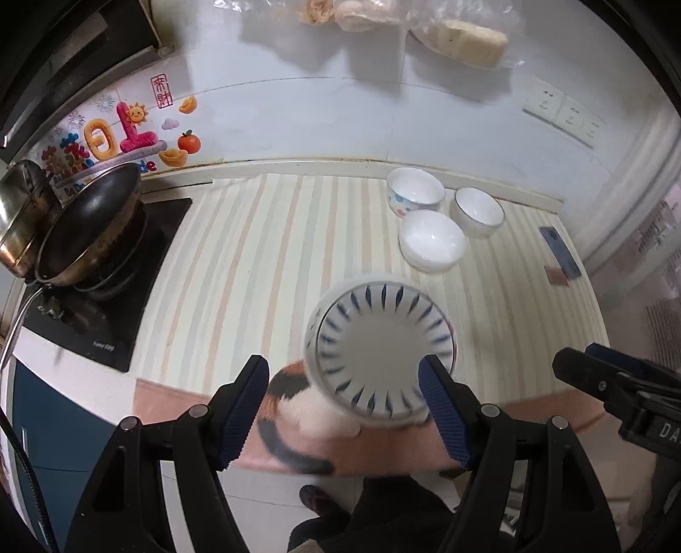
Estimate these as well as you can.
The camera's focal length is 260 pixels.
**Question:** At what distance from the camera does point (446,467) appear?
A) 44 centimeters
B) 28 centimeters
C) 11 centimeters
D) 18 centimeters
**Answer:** B

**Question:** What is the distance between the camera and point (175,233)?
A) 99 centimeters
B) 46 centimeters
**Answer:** B

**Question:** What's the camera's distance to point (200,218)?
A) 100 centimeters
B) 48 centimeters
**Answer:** B

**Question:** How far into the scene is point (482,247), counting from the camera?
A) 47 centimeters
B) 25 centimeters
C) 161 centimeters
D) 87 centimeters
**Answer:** A

